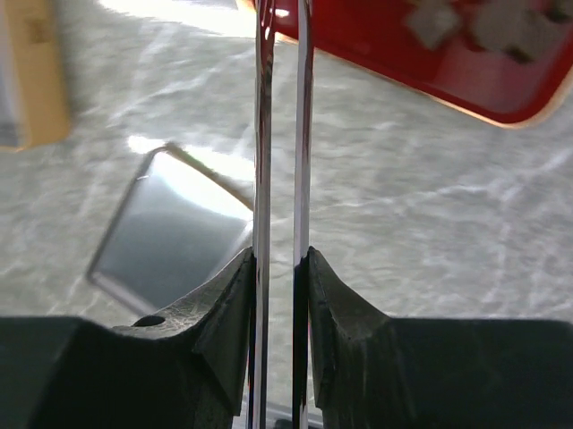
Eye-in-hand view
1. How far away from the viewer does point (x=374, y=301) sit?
14.1 inches.
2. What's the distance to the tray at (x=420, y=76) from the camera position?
10.6 inches.
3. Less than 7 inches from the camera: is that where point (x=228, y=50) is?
No.
